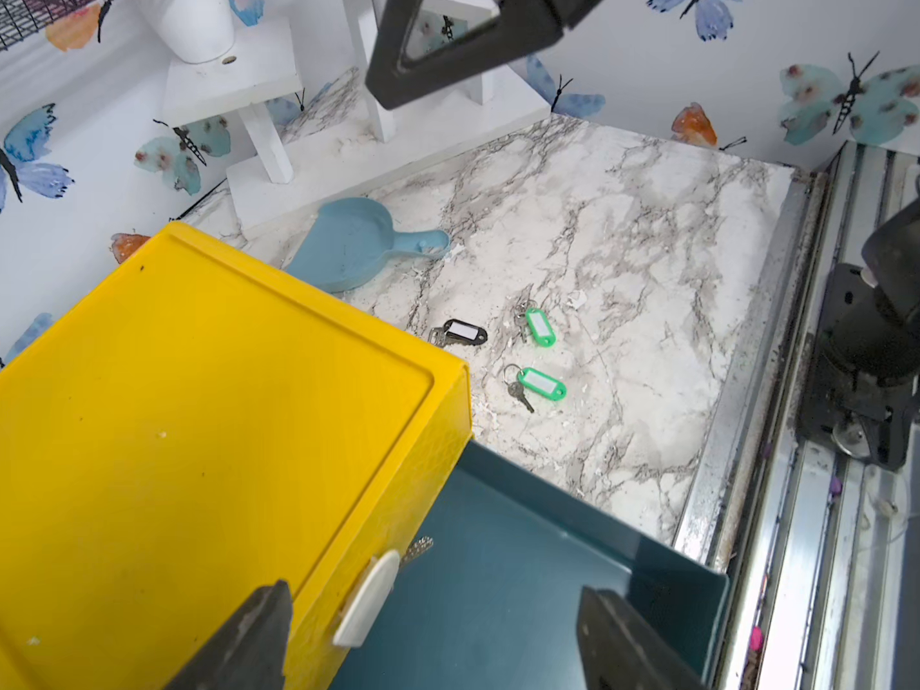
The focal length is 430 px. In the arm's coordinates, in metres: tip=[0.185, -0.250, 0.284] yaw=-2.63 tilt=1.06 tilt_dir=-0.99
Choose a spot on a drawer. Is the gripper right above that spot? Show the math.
Drawer: at (219, 439)
Spot straight below the gripper: (471, 646)
Offset right in the image ≈ -0.096 m
Offset up in the image ≈ 0.066 m
Image right, in the arm's axes = (cos(yaw), sin(yaw)) = (cos(-2.63), sin(-2.63)) = (-0.872, -0.490)
Image up, in the arm's axes = (-sin(yaw), cos(yaw)) = (0.490, -0.872)
Move = offset right × image right + offset up × image up = -0.096 × (-0.872, -0.490) + 0.066 × (0.490, -0.872) = (0.116, -0.011) m
Goal = tip + move = (0.185, -0.250) + (0.116, -0.011) = (0.301, -0.261) m
Distance to move = √(0.116² + (-0.011)²) = 0.117 m
Lined up (within 0.02 m)? 0.117 ≥ 0.02, so no
